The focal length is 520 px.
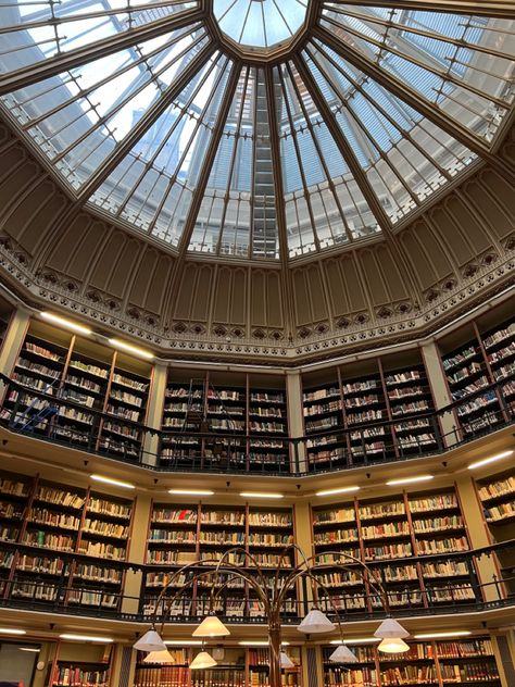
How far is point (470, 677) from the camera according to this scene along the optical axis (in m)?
6.34

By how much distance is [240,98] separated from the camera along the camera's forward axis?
893cm

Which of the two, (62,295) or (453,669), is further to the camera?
(62,295)

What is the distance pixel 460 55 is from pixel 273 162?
11.0 ft

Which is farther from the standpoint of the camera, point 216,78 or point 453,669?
point 216,78

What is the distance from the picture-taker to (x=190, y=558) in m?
7.55

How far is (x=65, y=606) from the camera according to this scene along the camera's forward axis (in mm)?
6348

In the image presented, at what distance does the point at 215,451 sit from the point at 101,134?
542 centimetres

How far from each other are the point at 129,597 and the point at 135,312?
16.0ft

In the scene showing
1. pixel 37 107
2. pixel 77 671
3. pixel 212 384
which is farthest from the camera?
pixel 212 384

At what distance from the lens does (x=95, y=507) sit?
24.7ft

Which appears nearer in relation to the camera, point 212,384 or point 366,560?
point 366,560

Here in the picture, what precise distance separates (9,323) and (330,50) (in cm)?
666

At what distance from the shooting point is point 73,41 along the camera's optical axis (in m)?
7.48

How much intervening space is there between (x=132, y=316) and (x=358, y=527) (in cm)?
529

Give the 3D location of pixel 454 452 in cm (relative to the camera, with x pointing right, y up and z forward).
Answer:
(273, -151, 721)

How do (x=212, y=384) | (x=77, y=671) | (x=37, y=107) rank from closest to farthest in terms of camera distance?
1. (x=77, y=671)
2. (x=37, y=107)
3. (x=212, y=384)

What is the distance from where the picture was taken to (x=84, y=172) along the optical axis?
8633mm

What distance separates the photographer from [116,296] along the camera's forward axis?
30.9ft

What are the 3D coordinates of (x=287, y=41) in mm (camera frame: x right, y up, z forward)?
(484, 4884, 8445)

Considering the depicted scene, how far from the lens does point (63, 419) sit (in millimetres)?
7875

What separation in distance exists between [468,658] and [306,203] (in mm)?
7502

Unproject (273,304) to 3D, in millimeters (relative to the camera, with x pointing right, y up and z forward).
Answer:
(310, 760, 10266)
